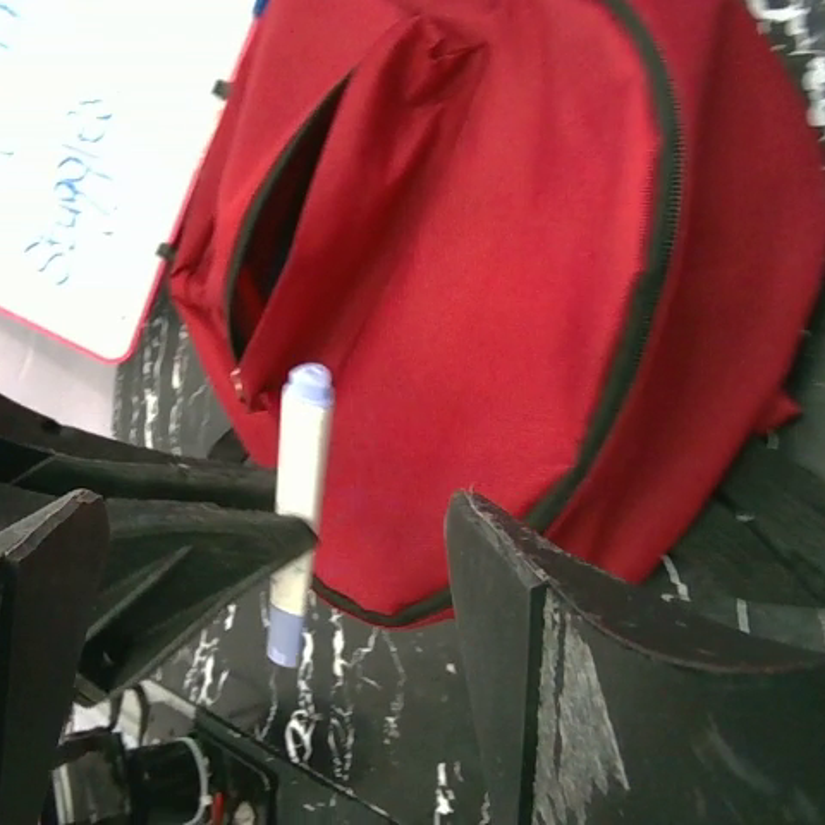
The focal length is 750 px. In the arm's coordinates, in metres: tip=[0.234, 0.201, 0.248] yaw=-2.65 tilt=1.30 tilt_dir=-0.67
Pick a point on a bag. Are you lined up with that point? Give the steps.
Bag: at (543, 224)
Spot straight below the gripper: (777, 534)
Gap right in the image: about -0.040 m
Gap up in the image: about 0.122 m
Image right, in the arm's axes = (cos(yaw), sin(yaw)) = (cos(-2.65), sin(-2.65)) = (-0.882, -0.472)
Image up, in the arm's axes = (-sin(yaw), cos(yaw)) = (0.472, -0.882)
Move = gap right * image right + gap up * image up = -0.040 * (-0.882, -0.472) + 0.122 * (0.472, -0.882) = (0.093, -0.089) m
New position = tip + move = (0.234, 0.201) + (0.093, -0.089) = (0.327, 0.112) m
Length of the move = sqrt(0.093^2 + (-0.089)^2) = 0.129 m
Lined up (within 0.02 m)? 0.129 >= 0.02, so no
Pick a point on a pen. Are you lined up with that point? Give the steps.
Pen: at (299, 464)
Spot straight below the gripper: (777, 534)
Gap right in the image: about -0.042 m
Gap up in the image: about 0.017 m
Image right, in the arm's axes = (cos(yaw), sin(yaw)) = (cos(-2.65), sin(-2.65)) = (-0.882, -0.472)
Image up, in the arm's axes = (-sin(yaw), cos(yaw)) = (0.472, -0.882)
Move = gap right * image right + gap up * image up = -0.042 * (-0.882, -0.472) + 0.017 * (0.472, -0.882) = (0.045, 0.005) m
New position = tip + move = (0.234, 0.201) + (0.045, 0.005) = (0.279, 0.206) m
Length of the move = sqrt(0.045^2 + 0.005^2) = 0.045 m
Lined up (within 0.02 m)? 0.045 >= 0.02, so no
